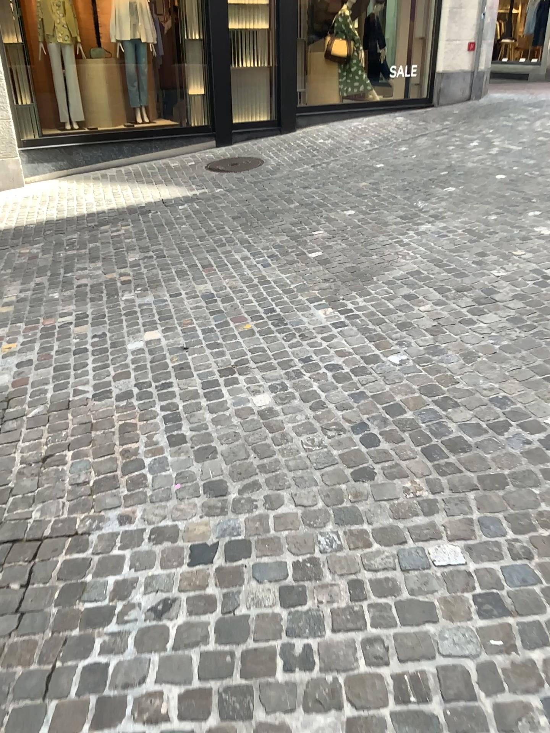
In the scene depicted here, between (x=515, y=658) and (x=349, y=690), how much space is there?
431 mm

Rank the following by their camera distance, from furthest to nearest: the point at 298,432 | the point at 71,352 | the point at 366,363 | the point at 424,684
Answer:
the point at 71,352 → the point at 366,363 → the point at 298,432 → the point at 424,684

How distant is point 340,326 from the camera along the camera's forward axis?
3.40m

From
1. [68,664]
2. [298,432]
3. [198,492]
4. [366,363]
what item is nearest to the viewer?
[68,664]

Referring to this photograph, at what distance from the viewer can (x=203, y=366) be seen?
3148mm

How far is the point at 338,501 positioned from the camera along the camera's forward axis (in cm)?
215

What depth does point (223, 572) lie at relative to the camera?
6.23 feet

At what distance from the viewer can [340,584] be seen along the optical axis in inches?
71.1

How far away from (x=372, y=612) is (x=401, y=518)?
0.40m

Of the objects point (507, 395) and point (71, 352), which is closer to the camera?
point (507, 395)

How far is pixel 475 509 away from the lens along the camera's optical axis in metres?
2.03

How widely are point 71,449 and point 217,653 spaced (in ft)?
4.15

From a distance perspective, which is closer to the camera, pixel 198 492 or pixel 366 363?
pixel 198 492

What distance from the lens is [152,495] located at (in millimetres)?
2283

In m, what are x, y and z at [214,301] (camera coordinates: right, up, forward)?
(-0.38, 0.37, 3.95)

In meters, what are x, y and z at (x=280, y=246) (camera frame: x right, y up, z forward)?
(0.05, 0.87, 4.76)

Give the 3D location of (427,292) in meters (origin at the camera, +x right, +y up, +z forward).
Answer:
(0.92, 0.40, 3.68)

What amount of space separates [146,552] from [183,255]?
10.6 feet

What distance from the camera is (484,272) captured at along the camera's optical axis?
12.6 ft

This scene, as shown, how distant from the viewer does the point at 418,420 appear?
252cm

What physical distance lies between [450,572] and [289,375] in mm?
1364

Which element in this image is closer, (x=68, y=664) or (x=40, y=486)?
(x=68, y=664)

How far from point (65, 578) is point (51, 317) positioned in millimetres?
2410
